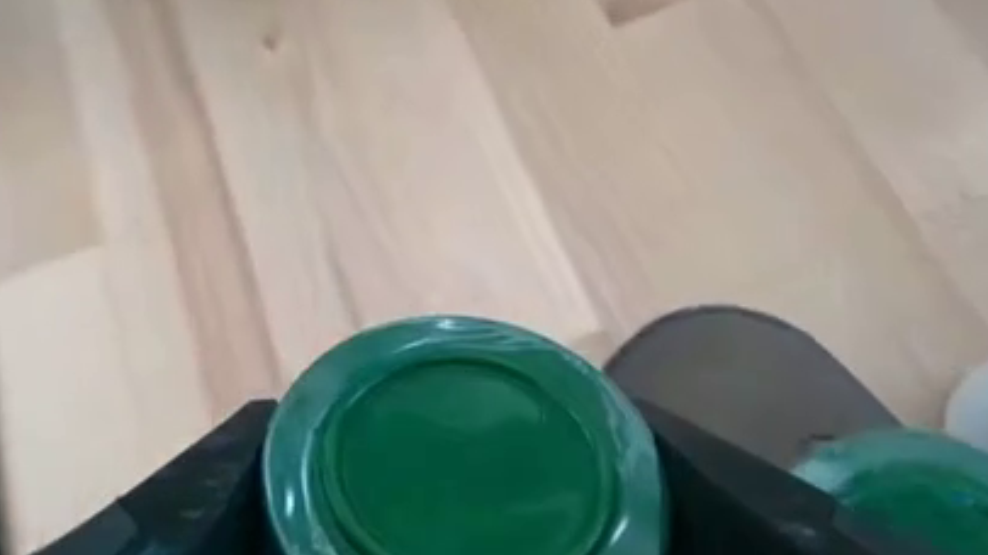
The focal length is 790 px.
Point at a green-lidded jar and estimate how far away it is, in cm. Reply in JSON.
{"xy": [458, 461], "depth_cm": 8.2}
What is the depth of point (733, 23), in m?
0.257
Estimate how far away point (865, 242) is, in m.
0.226
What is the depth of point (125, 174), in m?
0.275
